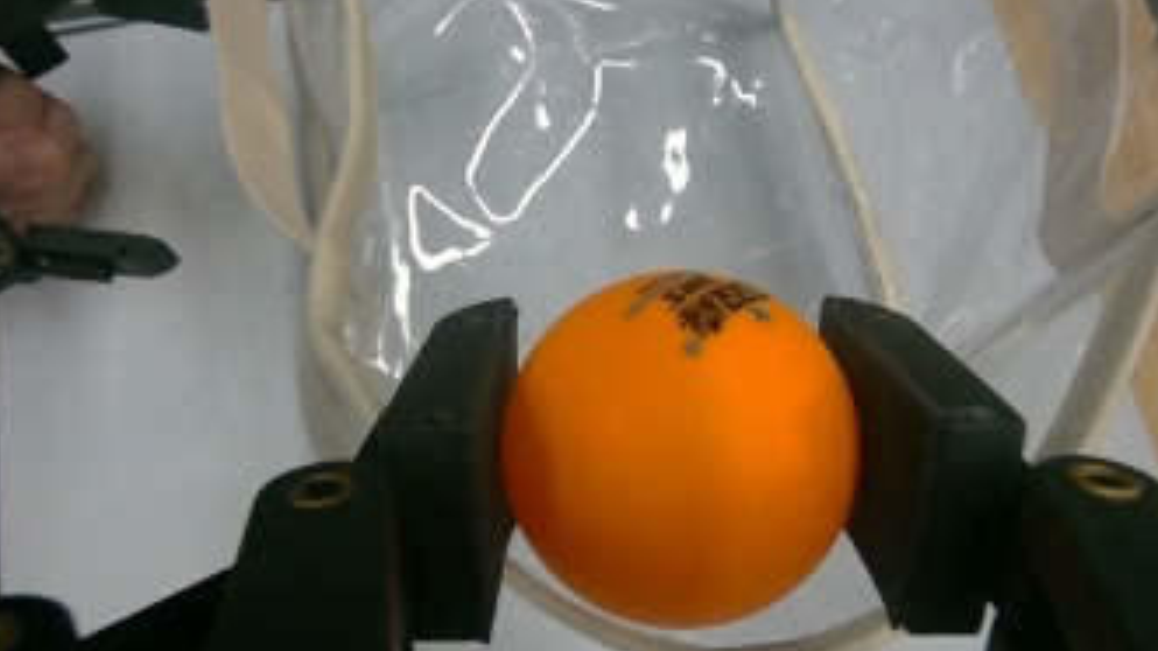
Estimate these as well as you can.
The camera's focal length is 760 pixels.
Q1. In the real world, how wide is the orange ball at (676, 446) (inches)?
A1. 1.6 inches wide.

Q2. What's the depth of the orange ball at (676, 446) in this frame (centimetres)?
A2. That's 8.1 centimetres.

